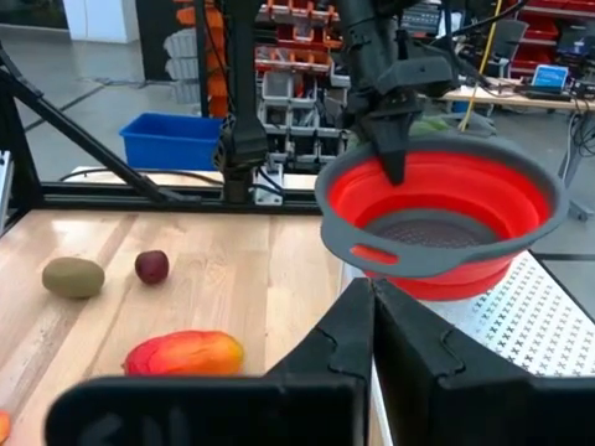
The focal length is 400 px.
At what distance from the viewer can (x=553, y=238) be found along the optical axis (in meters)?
2.440

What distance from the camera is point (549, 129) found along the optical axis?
4446mm

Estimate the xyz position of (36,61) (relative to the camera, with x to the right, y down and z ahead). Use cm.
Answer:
(-320.8, -199.6, 514.8)

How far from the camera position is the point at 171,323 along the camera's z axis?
0.517 m

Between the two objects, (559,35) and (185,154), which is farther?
(559,35)

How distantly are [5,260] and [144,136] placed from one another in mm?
1888

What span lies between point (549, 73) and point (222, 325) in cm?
271.7

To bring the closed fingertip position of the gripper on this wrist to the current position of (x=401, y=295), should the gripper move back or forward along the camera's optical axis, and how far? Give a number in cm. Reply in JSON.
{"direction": "back", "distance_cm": 1.7}

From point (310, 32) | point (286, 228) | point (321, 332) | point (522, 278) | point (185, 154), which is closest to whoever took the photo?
point (321, 332)

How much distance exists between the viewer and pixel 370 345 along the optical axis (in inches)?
2.63

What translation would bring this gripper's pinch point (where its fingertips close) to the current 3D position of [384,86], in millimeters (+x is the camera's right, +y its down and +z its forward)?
(53, -132, 216)

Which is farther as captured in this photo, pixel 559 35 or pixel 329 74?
pixel 559 35

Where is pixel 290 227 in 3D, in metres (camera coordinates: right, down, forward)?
(-0.011, 0.008, 0.732)

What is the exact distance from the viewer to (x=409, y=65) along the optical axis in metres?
0.315

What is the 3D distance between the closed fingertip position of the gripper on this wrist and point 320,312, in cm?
44.9

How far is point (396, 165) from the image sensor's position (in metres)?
0.398

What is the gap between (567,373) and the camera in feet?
0.972

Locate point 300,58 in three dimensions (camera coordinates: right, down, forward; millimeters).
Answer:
(21, -926, 2254)

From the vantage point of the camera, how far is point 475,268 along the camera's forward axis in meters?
0.271

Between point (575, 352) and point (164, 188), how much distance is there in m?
0.678

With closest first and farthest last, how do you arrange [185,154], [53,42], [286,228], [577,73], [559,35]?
1. [286,228]
2. [185,154]
3. [577,73]
4. [559,35]
5. [53,42]

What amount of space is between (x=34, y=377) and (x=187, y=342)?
0.566ft

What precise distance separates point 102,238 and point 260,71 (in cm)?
183.1

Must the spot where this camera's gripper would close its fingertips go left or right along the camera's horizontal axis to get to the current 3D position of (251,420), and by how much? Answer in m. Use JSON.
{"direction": "left", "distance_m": 0.023}

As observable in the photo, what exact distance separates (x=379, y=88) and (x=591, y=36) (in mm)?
5591

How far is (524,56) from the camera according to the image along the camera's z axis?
14.607ft
